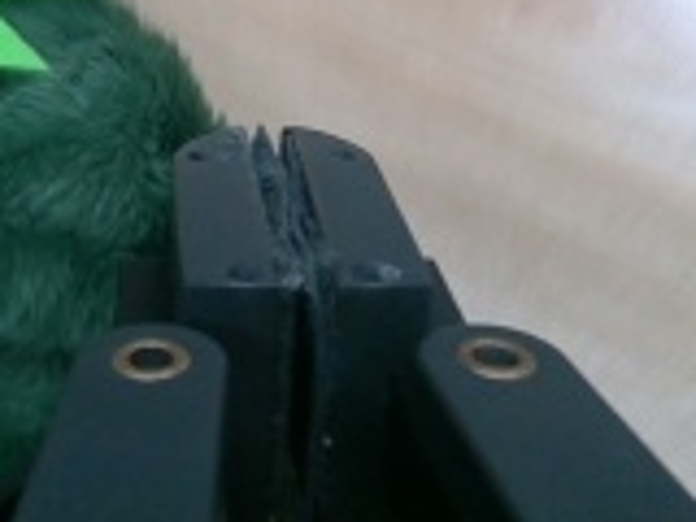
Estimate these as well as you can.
farther of the spot at 589,480 and the spot at 667,258: the spot at 667,258
the spot at 154,424 z distance from camera: 6 cm
viewer distance to the spot at 376,84: 15 cm
the spot at 650,345 depth from viewpoint: 13 cm
estimated 3D distance, the spot at 58,123 to the spot at 667,258: 9 cm
the spot at 276,297 z-depth: 8 cm
